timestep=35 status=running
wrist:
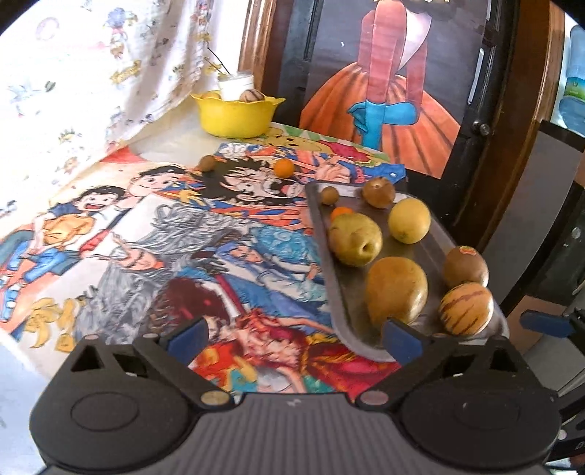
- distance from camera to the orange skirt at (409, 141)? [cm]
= 88.5
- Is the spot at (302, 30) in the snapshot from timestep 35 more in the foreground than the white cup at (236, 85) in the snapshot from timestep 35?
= No
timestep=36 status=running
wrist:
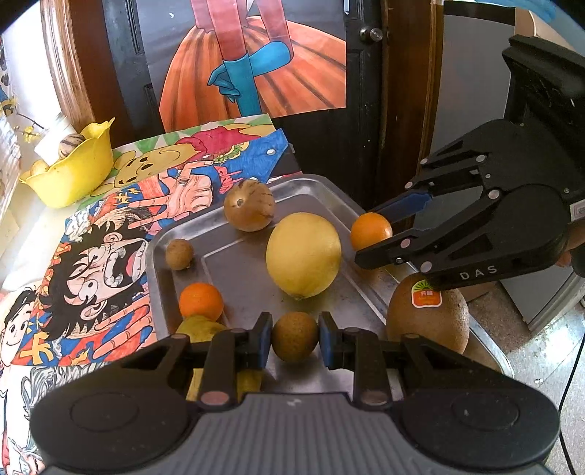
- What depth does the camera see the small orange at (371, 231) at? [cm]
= 18.8
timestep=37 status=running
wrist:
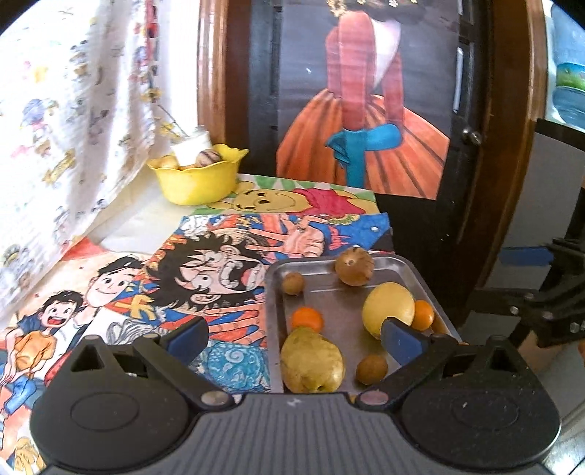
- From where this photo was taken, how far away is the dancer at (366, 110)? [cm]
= 76.0
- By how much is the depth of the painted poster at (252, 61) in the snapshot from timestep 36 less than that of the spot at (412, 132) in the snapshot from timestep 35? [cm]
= 23.0
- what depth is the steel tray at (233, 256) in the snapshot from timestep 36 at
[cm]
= 24.1
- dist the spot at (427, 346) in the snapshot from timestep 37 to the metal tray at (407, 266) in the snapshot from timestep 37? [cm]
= 29.1
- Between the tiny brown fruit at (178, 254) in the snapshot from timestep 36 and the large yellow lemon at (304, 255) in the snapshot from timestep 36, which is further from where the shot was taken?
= tiny brown fruit
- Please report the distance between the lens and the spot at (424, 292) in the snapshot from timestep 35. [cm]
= 19.7
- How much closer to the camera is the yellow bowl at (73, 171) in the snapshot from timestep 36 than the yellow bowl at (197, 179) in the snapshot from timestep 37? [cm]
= 16.4
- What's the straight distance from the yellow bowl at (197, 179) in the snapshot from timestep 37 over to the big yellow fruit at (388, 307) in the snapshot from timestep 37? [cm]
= 40.7
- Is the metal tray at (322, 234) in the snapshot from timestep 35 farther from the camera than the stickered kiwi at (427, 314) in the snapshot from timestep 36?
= Yes
